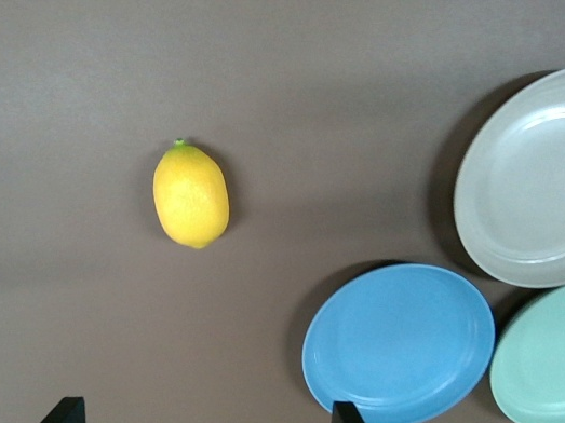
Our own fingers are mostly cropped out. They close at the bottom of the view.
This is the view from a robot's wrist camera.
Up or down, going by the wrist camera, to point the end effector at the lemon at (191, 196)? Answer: Up
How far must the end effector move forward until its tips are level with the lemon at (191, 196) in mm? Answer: About 182 mm
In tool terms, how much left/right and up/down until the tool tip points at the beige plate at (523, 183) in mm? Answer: Right 276 mm and up 116 mm
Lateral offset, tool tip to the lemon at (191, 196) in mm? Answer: Left 25 mm
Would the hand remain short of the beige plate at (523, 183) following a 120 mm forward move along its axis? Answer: Yes
